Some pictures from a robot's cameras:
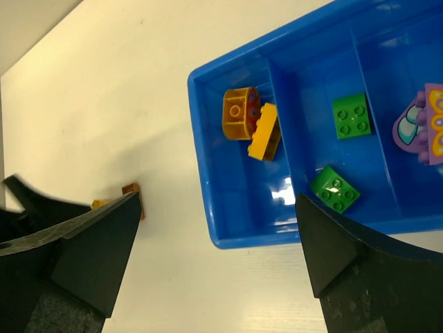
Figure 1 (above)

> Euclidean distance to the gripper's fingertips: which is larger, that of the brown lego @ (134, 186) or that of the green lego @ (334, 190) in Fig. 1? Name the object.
the brown lego
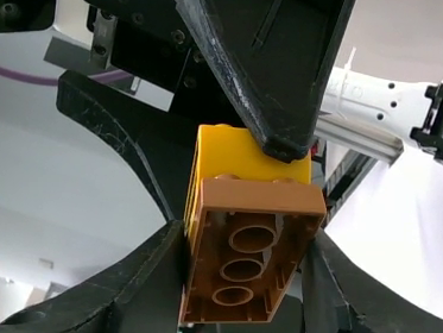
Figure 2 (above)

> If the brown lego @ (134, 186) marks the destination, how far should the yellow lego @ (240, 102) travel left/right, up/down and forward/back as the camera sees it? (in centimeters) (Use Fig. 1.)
left 17.0cm, down 11.0cm, forward 13.5cm
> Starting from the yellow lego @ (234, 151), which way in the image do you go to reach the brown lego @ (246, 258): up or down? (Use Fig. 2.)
down
